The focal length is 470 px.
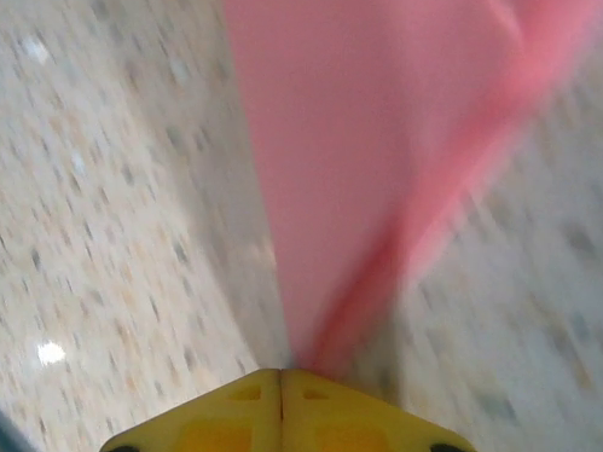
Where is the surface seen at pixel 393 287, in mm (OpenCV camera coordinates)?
(16, 10, 82)

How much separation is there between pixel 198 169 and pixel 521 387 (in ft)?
0.235

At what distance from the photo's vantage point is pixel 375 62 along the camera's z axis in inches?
3.11

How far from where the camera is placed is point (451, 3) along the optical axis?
72 millimetres

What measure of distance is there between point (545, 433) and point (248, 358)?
5.5 cm

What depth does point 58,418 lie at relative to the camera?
0.140m

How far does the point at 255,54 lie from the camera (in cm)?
9.0

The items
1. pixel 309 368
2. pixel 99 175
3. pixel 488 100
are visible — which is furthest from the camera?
pixel 99 175

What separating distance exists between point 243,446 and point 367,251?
0.038 metres

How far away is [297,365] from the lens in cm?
9.4

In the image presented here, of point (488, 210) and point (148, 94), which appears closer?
point (488, 210)

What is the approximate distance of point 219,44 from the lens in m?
0.093

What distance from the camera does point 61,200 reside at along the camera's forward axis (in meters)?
0.126

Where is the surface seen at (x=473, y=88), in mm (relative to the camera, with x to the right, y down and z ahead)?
(26, -21, 72)

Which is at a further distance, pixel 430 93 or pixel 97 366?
pixel 97 366

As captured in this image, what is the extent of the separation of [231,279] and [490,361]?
51mm

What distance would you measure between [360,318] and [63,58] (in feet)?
0.324

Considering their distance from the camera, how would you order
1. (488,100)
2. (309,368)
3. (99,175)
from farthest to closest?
1. (99,175)
2. (309,368)
3. (488,100)

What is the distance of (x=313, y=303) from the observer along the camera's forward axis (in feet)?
0.297

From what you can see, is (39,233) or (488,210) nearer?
(488,210)

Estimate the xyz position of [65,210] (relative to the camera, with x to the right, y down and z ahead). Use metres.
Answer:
(-0.064, -0.004, 0.125)

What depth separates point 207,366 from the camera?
10.6cm
